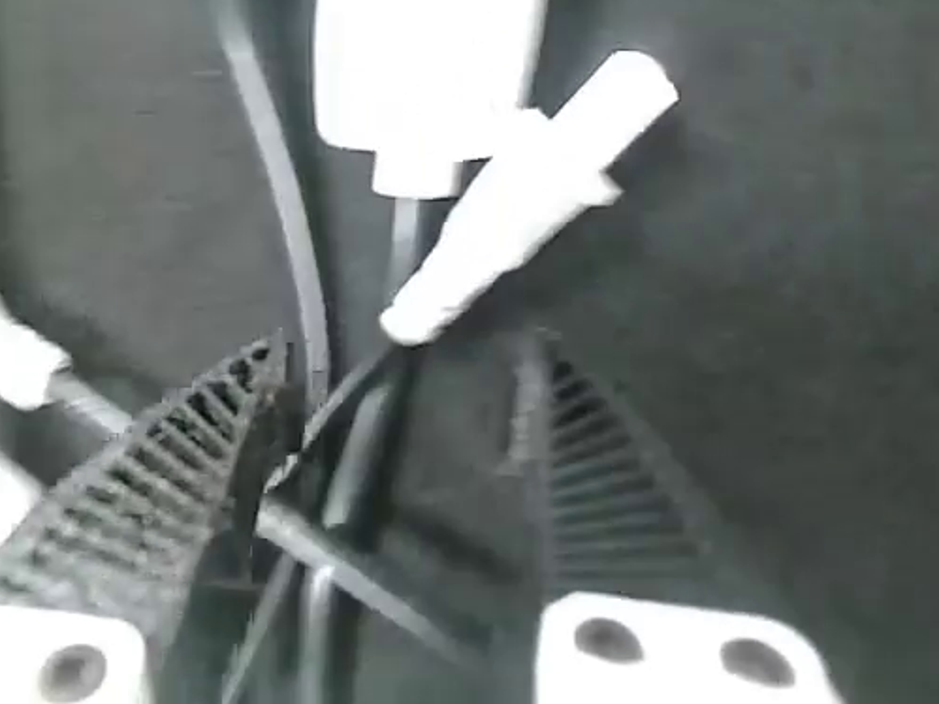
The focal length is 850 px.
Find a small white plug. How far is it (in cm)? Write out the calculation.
Location: (542, 177)
Opposite edges: (418, 269), (666, 80)
Size in pixels = √((666 - 418)² + (269 - 80)²) = 312 px
Actual size ≈ 4.7 cm
Depth = focal length · actual size / size in pixels = 850 · 4.7 / 312 = 12.8 cm
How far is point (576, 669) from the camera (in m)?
0.072
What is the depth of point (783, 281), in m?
0.130
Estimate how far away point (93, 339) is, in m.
0.165
